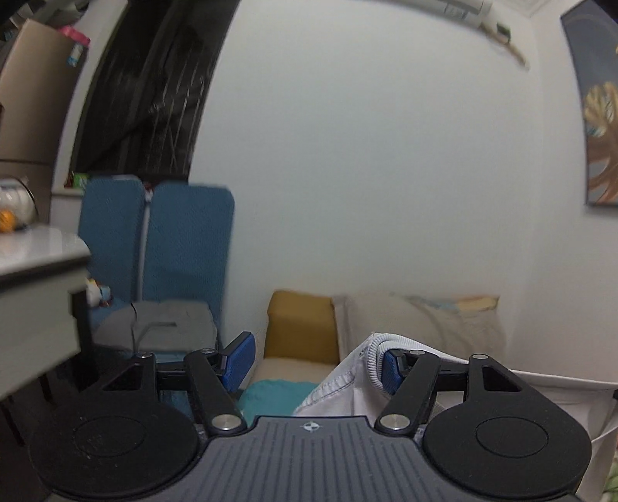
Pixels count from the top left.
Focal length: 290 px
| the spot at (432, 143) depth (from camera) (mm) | 925 |
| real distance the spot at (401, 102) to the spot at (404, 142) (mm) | 159 |
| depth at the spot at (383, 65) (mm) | 848 |
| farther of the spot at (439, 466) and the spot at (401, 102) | spot at (401, 102) |
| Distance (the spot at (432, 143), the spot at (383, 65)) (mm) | 351 |
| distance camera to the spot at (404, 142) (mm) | 927 |
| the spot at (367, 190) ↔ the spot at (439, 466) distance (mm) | 999 |
